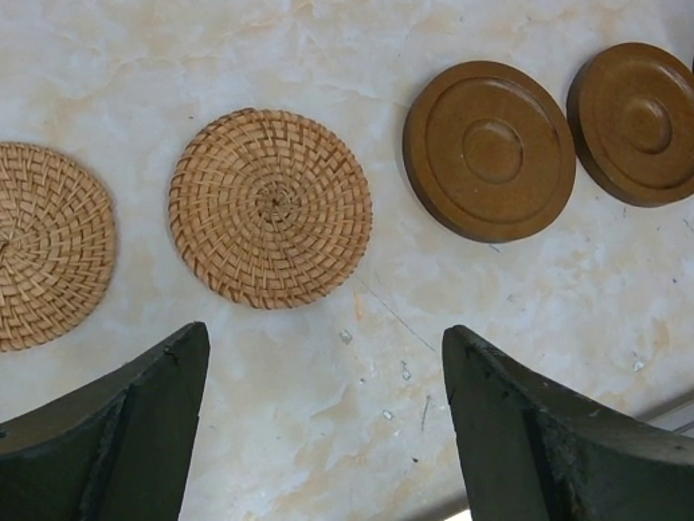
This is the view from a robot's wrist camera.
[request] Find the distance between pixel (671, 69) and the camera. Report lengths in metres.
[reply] It's roughly 0.361 m from the lens.
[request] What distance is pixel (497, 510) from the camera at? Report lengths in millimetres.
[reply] 104 mm, roughly.
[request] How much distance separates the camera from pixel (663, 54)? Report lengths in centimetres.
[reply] The depth is 36.1 cm.
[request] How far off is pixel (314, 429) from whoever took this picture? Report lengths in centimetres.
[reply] About 26.8 cm.
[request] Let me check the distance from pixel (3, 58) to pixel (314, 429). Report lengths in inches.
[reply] About 9.6 in.
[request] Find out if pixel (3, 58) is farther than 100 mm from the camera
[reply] yes
